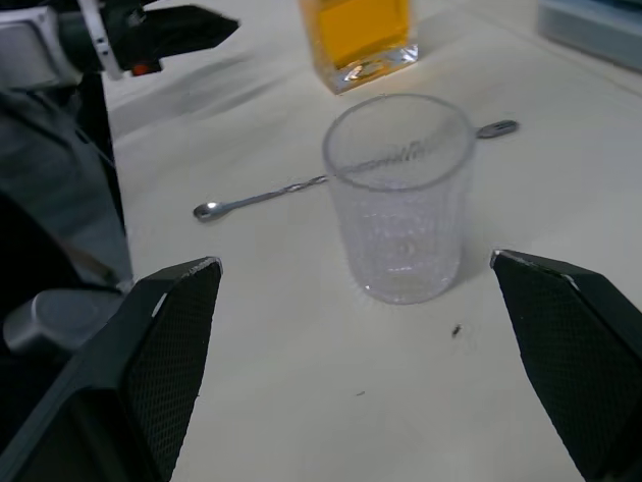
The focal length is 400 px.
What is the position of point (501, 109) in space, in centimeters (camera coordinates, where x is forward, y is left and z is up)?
(31.4, -14.3, 10.4)

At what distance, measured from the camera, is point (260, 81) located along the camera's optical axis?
1.347 ft

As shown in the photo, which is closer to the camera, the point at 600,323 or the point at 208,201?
the point at 600,323

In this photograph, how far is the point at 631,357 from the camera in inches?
2.41

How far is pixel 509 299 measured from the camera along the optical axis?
99 mm

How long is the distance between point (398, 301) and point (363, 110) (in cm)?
10.6

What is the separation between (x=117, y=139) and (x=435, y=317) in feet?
1.124

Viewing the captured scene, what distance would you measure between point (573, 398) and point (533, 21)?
0.426 m

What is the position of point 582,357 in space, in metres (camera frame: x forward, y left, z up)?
(0.070, -0.046, -0.020)

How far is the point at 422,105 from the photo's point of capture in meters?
0.196

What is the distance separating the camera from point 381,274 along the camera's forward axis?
210 mm

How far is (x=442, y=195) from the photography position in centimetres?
16.5

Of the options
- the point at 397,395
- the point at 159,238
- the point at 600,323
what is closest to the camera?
the point at 600,323

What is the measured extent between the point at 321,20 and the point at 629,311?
1.069ft

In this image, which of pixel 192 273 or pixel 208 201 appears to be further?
pixel 208 201

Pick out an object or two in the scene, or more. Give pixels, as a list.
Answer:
- glass (400, 202)

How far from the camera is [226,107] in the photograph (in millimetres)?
391

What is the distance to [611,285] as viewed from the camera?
0.237 ft
